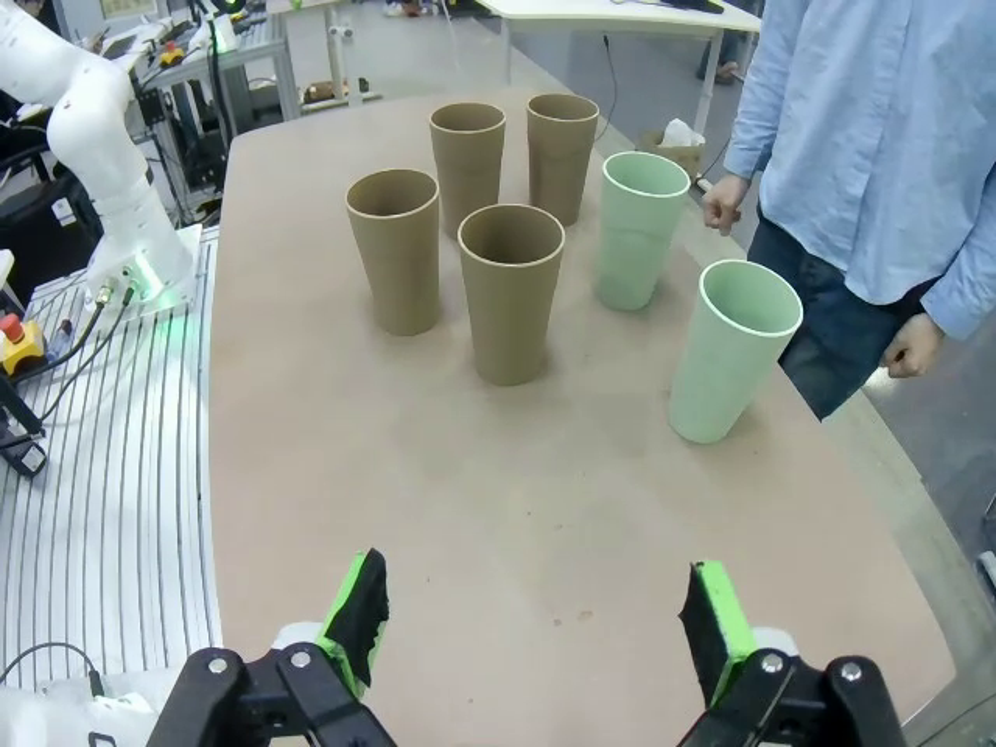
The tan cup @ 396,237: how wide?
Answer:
7.3cm
